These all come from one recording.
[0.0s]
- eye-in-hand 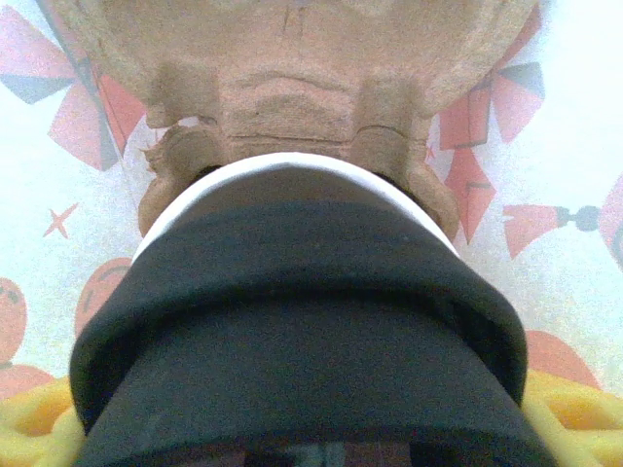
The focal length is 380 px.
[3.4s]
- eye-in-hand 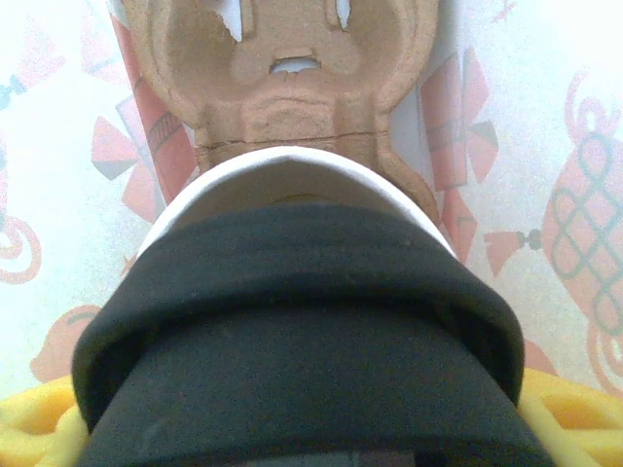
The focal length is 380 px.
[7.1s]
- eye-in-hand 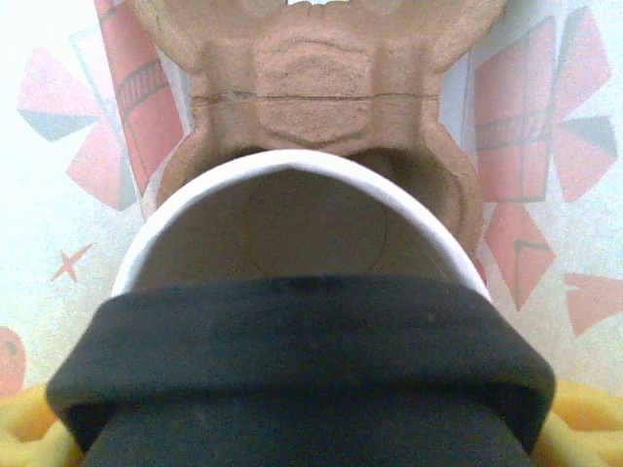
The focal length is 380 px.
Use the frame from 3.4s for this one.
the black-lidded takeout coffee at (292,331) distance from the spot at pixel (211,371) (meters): 0.013
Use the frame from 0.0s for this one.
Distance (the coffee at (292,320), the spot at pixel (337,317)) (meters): 0.007
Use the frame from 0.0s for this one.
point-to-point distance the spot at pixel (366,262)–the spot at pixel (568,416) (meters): 0.047
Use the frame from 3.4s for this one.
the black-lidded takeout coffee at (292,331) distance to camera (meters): 0.056
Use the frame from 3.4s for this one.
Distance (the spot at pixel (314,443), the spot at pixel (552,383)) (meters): 0.054
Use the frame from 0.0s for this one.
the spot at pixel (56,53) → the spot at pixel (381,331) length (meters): 0.167
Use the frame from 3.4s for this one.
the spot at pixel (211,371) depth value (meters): 0.053
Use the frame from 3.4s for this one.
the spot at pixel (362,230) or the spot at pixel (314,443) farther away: spot at pixel (362,230)
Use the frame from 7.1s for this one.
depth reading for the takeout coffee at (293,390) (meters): 0.053
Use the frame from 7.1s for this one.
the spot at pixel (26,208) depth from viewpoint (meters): 0.164
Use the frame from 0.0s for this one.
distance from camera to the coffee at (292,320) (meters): 0.059
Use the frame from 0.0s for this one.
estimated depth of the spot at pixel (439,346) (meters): 0.061
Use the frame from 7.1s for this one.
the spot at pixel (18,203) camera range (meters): 0.163
